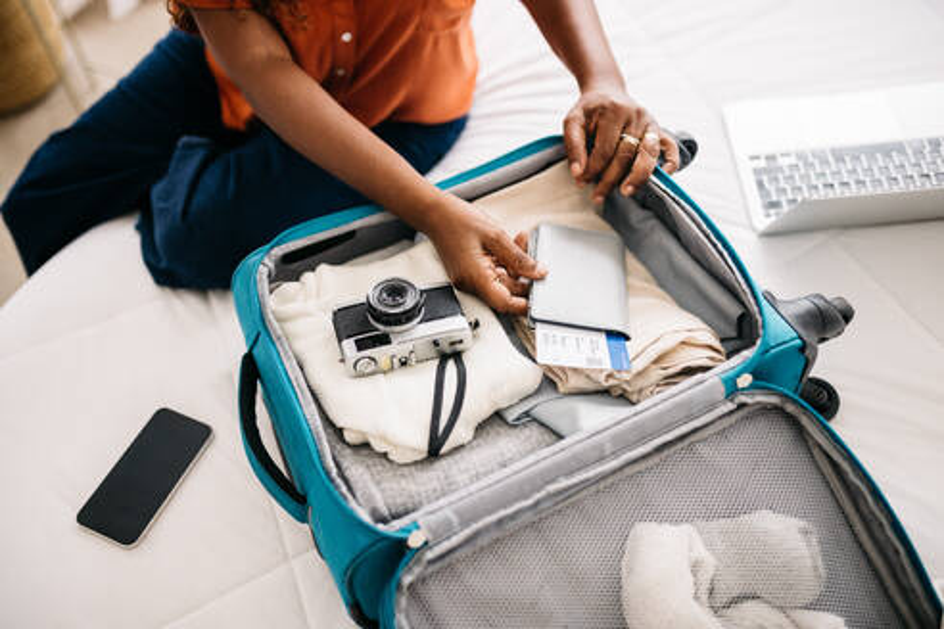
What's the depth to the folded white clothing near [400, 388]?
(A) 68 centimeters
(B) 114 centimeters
(A) 68 centimeters
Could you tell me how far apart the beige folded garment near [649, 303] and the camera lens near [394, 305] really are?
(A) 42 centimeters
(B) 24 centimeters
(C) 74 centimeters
(B) 24 centimeters
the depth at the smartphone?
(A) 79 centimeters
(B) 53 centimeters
(A) 79 centimeters
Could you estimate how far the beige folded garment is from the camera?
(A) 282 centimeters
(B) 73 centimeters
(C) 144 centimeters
(B) 73 centimeters
